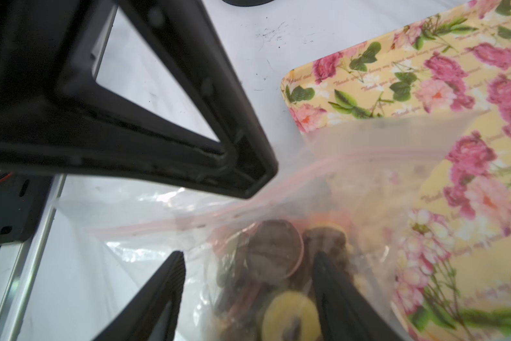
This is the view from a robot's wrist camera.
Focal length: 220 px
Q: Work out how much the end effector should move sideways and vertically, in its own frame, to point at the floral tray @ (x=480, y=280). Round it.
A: 6 inches right; 2 inches down
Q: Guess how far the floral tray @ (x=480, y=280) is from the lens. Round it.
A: 5 inches
